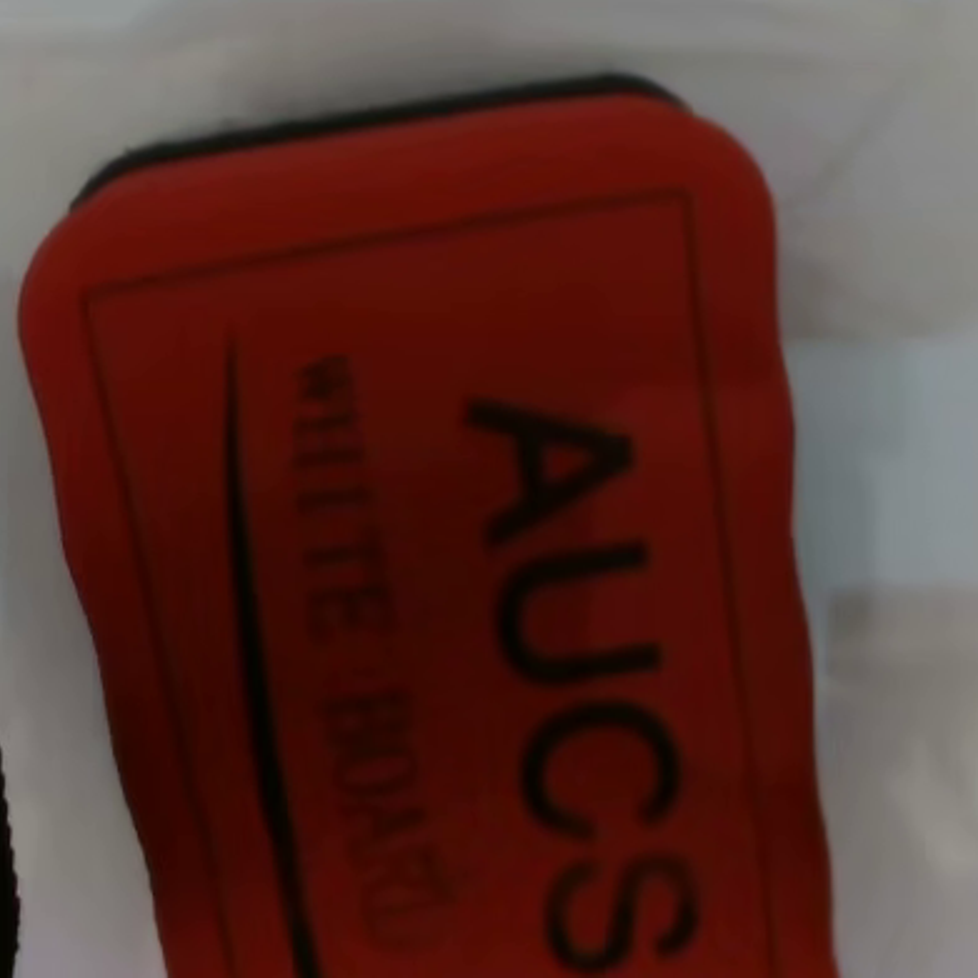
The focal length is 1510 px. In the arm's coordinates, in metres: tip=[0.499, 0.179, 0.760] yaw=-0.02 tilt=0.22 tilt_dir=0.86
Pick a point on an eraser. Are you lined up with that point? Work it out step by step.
Eraser: pixel (428, 556)
Where the gripper would land: (508, 757)
Offset right in the image ≈ -0.007 m
Offset up in the image ≈ 0.021 m
Image right, in the arm's axes = (cos(yaw), sin(yaw)) = (cos(-0.02), sin(-0.02)) = (1.000, -0.020)
Image up, in the arm's axes = (-sin(yaw), cos(yaw)) = (0.020, 1.000)
Move = offset right × image right + offset up × image up = -0.007 × (1.000, -0.020) + 0.021 × (0.020, 1.000) = (-0.007, 0.021) m
Goal = tip + move = (0.499, 0.179) + (-0.007, 0.021) = (0.492, 0.200) m
Distance to move = √((-0.007)² + 0.021²) = 0.022 m
Lined up (within 0.02 m)? 0.022 ≥ 0.02, so no
